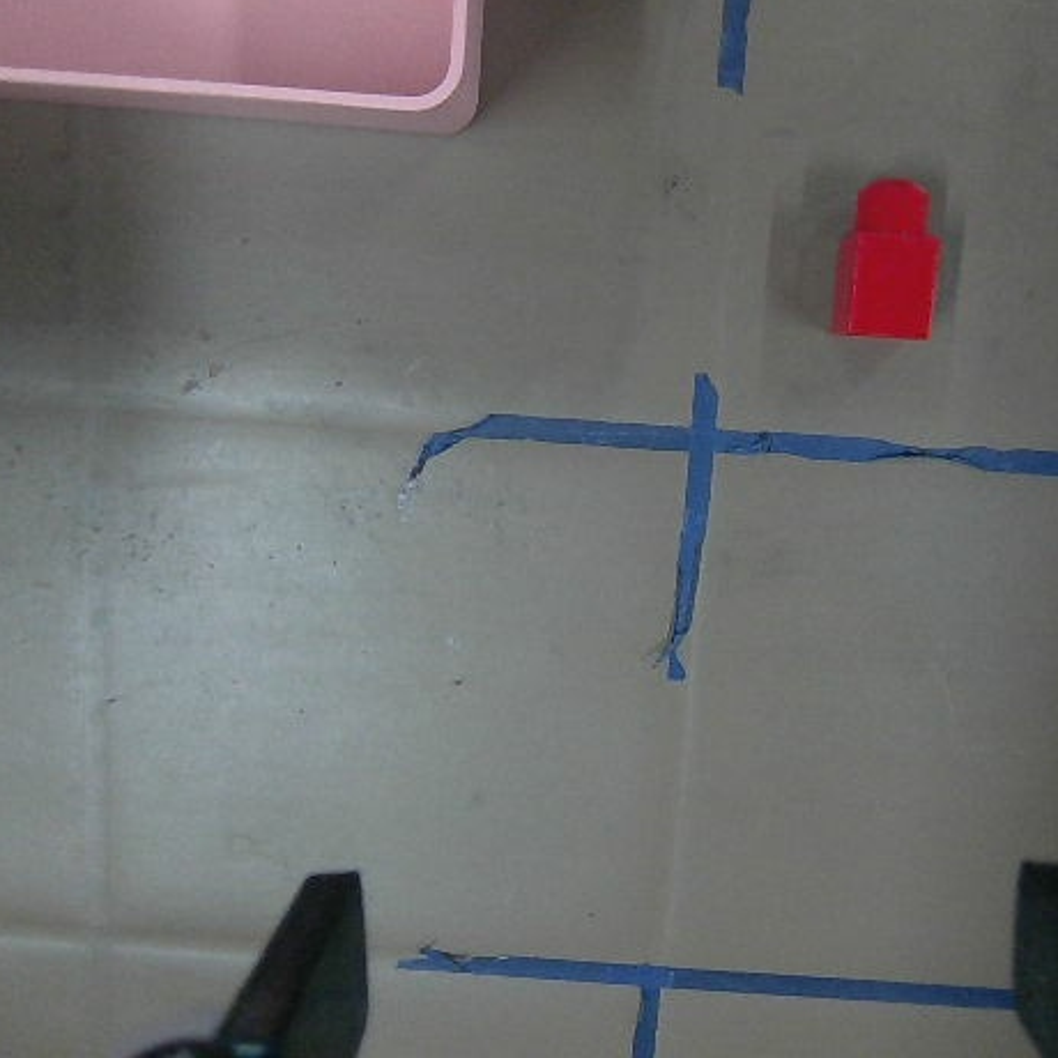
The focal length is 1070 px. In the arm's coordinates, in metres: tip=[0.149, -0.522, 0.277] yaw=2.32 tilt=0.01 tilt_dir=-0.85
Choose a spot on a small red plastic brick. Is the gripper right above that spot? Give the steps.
Small red plastic brick: at (888, 254)
Where the gripper would land: (640, 569)
Error right in the image ≈ 0.092 m
Error up in the image ≈ 0.121 m
Image right, in the arm's axes = (cos(yaw), sin(yaw)) = (cos(2.32), sin(2.32)) = (-0.681, 0.732)
Image up, in the arm's axes = (-sin(yaw), cos(yaw)) = (-0.732, -0.681)
Move = error right * image right + error up * image up = 0.092 * (-0.681, 0.732) + 0.121 * (-0.732, -0.681) = (-0.151, -0.015) m
Goal = tip + move = (0.149, -0.522) + (-0.151, -0.015) = (-0.002, -0.537) m
Length of the move = sqrt((-0.151)^2 + (-0.015)^2) = 0.152 m
Lined up (within 0.02 m)? 0.152 >= 0.02, so no
